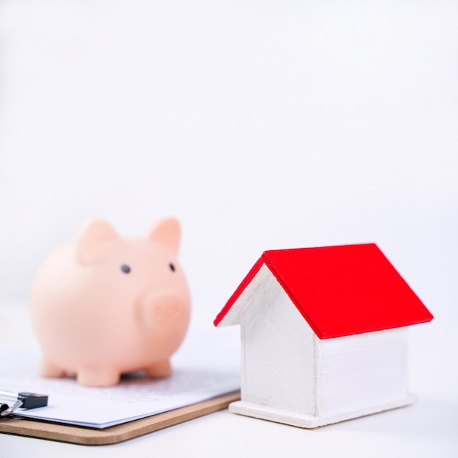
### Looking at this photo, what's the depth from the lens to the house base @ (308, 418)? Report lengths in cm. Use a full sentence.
Along the camera's viewing axis, the house base @ (308, 418) is 59.7 centimeters out.

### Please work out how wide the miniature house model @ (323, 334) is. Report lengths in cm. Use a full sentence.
To grasp the miniature house model @ (323, 334), the gripper must open about 8.9 centimeters.

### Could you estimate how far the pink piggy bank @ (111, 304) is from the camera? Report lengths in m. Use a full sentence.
In this image, the depth of the pink piggy bank @ (111, 304) is roughly 0.678 meters.

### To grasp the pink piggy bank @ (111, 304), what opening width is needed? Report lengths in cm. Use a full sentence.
To grasp the pink piggy bank @ (111, 304), the gripper must open about 8.5 centimeters.

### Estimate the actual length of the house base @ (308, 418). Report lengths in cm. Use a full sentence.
The real-world length of the house base @ (308, 418) comes to approximately 8.6 centimeters.

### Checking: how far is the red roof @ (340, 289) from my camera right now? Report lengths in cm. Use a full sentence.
The red roof @ (340, 289) lies at roughly 62.0 centimeters from the camera.

